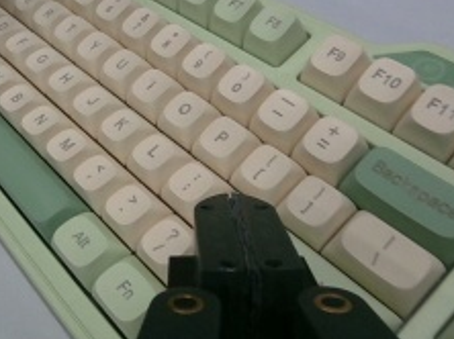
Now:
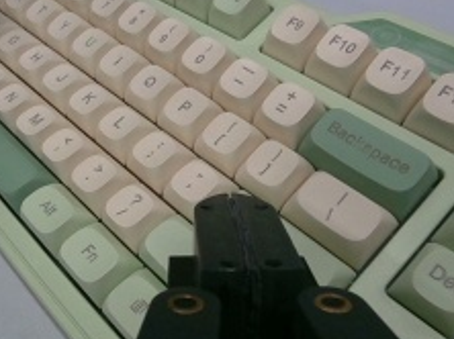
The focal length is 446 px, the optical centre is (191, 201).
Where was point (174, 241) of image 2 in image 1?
hidden
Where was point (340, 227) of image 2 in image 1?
[387, 273]
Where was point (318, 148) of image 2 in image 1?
[361, 187]
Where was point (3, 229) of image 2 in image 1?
[33, 259]
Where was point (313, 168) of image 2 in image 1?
[357, 208]
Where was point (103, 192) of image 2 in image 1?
[138, 225]
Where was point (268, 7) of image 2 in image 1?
[306, 33]
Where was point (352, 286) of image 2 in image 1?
[399, 335]
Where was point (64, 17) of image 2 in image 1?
[94, 37]
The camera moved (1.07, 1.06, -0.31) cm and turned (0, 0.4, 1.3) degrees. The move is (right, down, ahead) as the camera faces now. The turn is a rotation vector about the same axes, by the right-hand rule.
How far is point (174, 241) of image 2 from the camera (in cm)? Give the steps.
Same point in image 1: hidden, so can't triangulate
Depth by eye ≈ 12.7 cm
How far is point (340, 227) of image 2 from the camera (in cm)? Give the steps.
Same point in image 1: (387, 273)
Lens distortion: small
Without the rotation = (387, 273) rotated by (0, -0.4, -1.3) degrees = (385, 268)
Disparity in x = 385 - 340 = 45 px
Pixels from centre = 385 - 191 = 194 px
Depth = (focal length × move right - pixels from centre × move ahead) / disparity = (446 × 1.07 - 194 × (-0.31)) / 45 = (477.22 - (-60.14)) / 45 = 537.36 / 45 = 11.9 cm
